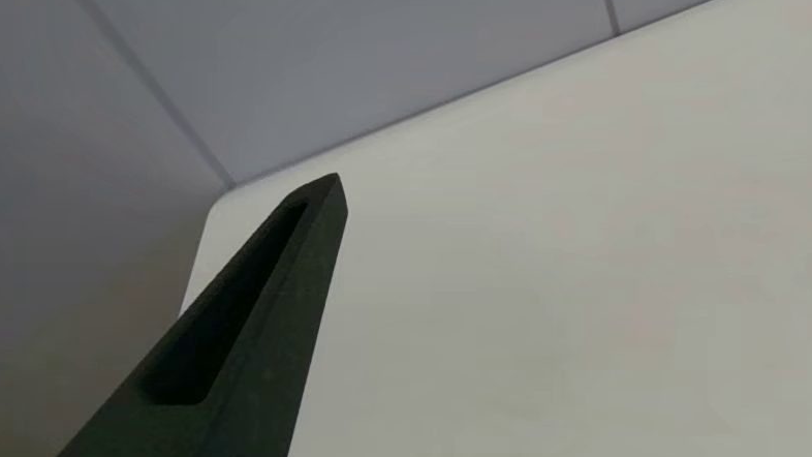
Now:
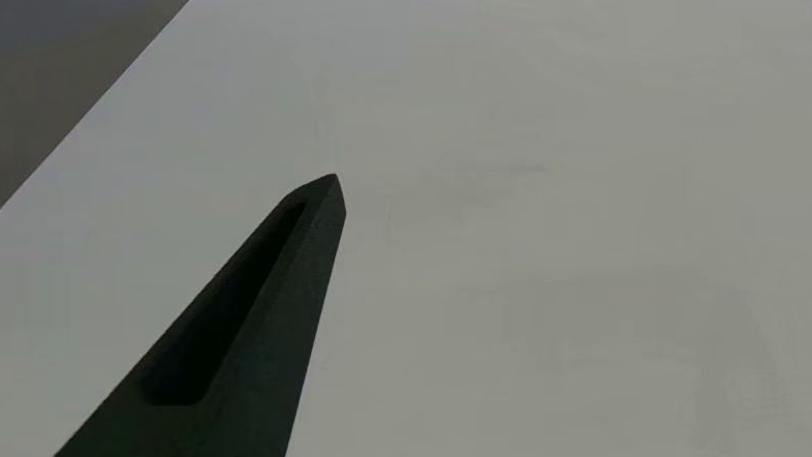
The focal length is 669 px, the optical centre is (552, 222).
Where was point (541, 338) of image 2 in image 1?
out of view
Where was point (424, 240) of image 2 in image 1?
out of view
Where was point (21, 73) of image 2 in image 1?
[68, 322]
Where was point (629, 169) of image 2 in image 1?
[630, 336]
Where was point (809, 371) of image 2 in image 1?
out of view
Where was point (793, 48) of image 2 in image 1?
[741, 157]
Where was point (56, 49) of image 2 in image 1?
[93, 293]
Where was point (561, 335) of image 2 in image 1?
out of view
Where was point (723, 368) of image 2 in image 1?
out of view
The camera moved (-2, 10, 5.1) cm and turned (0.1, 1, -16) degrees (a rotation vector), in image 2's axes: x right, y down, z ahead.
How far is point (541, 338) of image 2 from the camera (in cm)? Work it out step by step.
In image 1: out of view, so can't triangulate
Depth ≈ 25.1 cm
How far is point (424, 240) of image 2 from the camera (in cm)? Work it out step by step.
In image 1: out of view, so can't triangulate
Depth ≈ 29.9 cm
